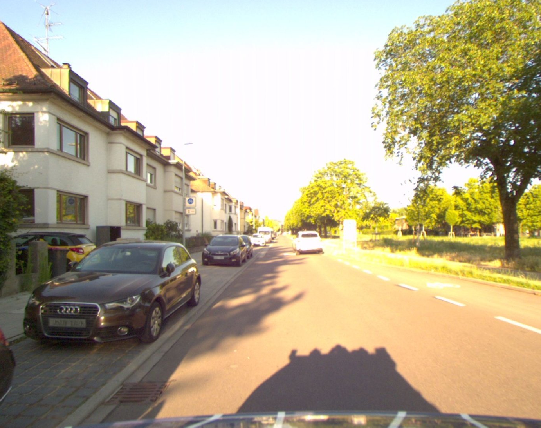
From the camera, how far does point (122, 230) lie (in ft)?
63.0

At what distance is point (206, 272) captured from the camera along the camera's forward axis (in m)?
14.2

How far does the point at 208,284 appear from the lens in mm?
11320

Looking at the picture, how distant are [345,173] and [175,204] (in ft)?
94.7

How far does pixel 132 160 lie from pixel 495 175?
64.3 feet

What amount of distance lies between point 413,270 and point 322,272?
3620mm

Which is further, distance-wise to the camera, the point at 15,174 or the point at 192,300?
the point at 15,174

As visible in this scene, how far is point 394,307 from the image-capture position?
24.9ft

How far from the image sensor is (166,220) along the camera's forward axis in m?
28.3

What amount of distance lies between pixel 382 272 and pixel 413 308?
21.6 ft

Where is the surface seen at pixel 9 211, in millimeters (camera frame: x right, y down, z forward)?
(-5636, -44, 7941)

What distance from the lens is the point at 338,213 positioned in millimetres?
53951

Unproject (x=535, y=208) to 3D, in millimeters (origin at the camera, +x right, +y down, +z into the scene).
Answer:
(45011, -819, 58878)

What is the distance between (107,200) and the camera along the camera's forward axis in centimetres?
1925

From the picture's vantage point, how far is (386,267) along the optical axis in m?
14.8

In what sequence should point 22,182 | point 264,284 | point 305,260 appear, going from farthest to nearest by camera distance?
point 305,260 → point 22,182 → point 264,284

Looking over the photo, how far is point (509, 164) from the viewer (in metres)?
13.8

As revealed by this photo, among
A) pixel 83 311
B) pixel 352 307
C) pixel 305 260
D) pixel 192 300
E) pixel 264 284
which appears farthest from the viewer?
pixel 305 260

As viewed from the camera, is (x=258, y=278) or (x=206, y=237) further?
(x=206, y=237)

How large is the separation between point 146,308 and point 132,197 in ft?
55.6

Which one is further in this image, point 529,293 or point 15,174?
point 15,174

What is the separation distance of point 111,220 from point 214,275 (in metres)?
8.73

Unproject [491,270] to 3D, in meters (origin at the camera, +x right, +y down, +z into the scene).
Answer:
(8.28, 2.12, 12.90)
